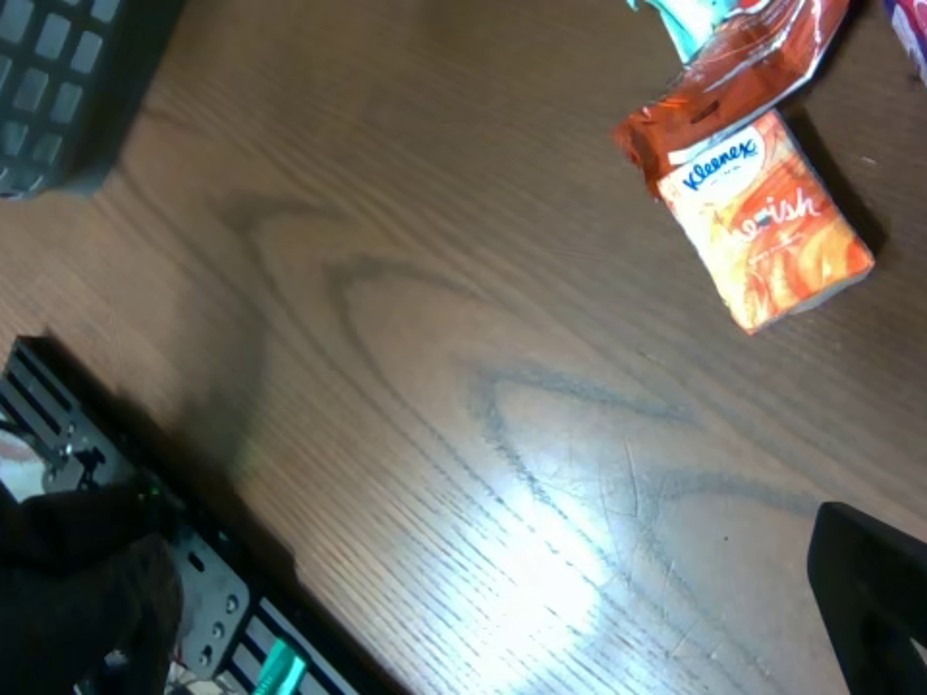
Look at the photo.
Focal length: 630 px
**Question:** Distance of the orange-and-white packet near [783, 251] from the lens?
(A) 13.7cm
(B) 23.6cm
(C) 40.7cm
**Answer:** B

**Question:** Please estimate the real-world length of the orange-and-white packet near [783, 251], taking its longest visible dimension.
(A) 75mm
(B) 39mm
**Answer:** A

